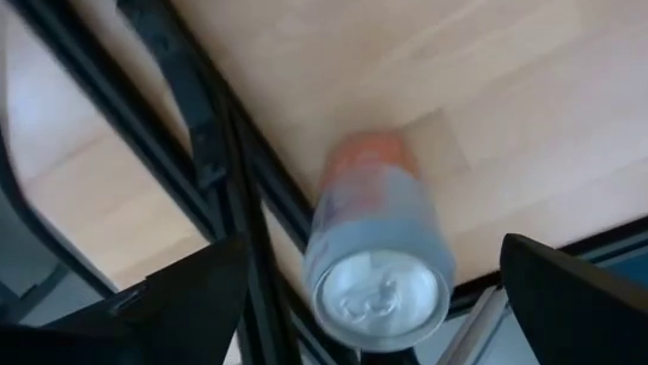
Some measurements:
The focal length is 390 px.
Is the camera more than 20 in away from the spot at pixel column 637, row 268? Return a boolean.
False
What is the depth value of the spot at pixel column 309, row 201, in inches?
11.2 in.
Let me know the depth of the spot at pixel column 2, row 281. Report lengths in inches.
47.8 in.
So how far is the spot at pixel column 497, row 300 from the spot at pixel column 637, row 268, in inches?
4.1 in.
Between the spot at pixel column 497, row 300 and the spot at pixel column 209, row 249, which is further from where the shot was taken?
The spot at pixel column 497, row 300.
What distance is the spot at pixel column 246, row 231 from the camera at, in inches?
7.8 in.
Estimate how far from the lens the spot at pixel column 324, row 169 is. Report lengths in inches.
10.7 in.
